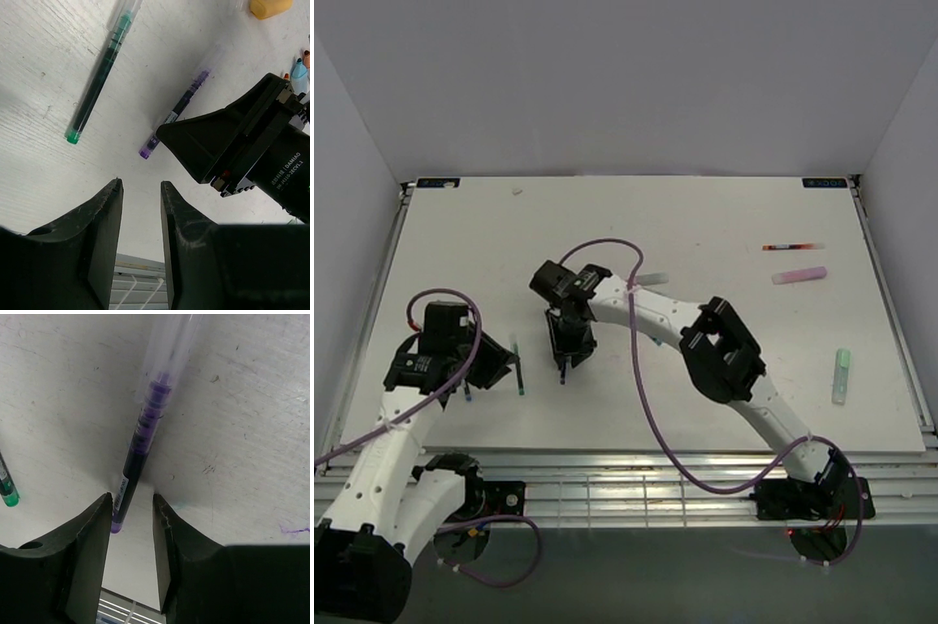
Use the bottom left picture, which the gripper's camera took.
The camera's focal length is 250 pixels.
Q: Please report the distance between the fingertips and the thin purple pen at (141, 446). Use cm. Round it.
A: 4 centimetres
